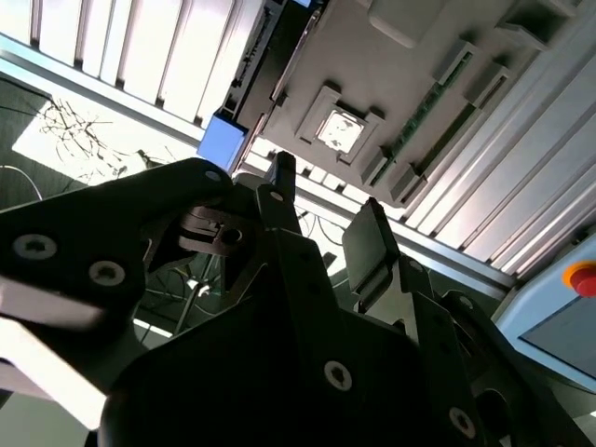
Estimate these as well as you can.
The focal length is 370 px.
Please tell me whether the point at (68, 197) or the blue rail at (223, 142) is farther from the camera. The blue rail at (223, 142) sits farther back.
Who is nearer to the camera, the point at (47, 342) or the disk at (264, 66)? The nearer one is the point at (47, 342).
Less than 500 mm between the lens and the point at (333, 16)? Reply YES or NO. YES
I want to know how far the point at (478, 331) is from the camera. The depth is 11.3 cm.
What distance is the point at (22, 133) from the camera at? About 130.0 cm.
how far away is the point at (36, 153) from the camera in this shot Depth: 133.8 cm.
